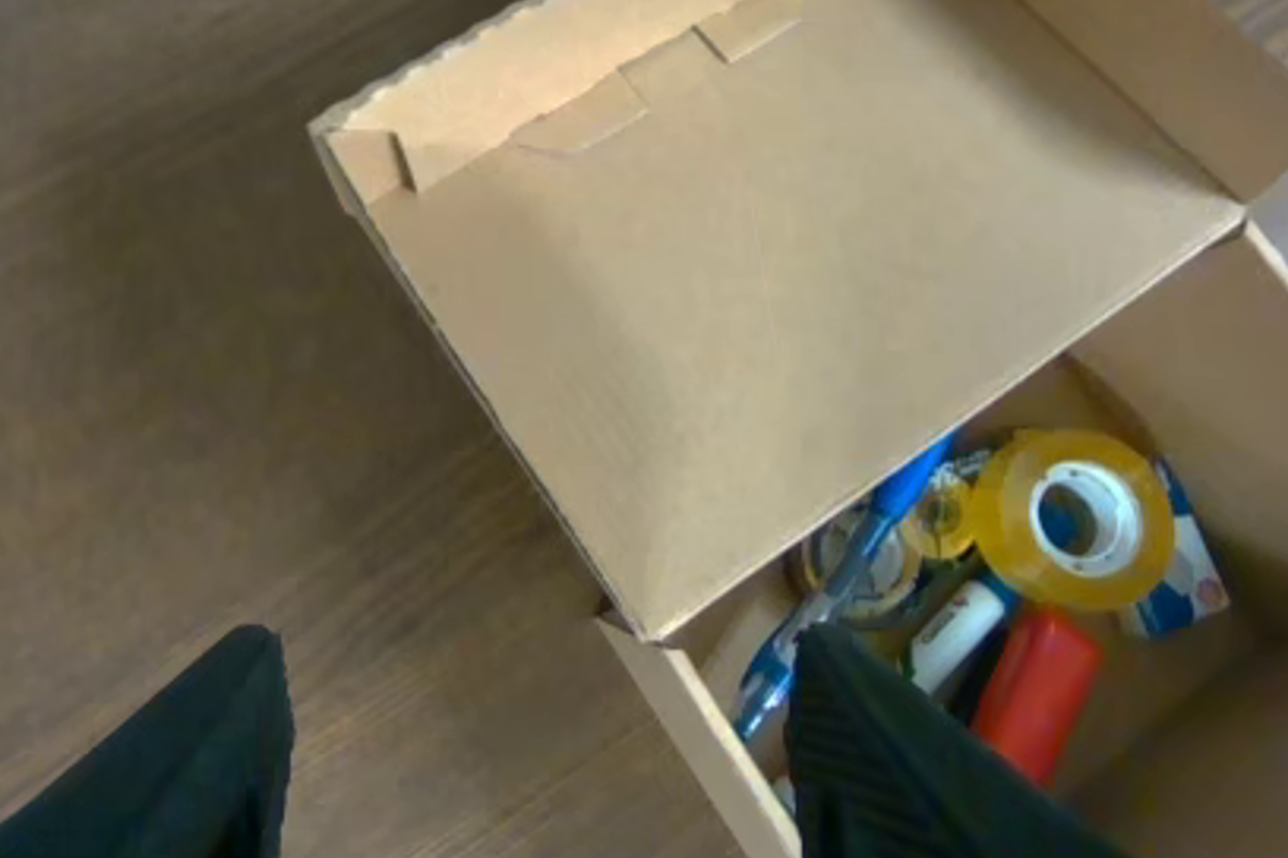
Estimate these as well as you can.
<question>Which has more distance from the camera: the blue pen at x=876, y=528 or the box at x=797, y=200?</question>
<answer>blue pen</answer>
